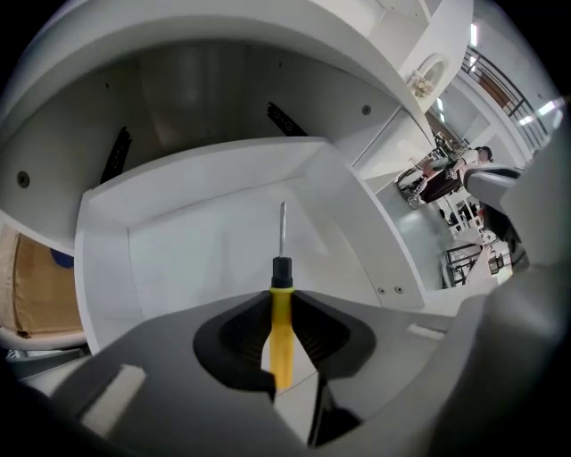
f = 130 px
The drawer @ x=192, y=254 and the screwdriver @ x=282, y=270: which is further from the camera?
The drawer
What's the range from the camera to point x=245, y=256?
16.1 cm
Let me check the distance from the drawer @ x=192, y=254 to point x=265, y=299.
11.2 cm
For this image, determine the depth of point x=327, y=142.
18.7 cm
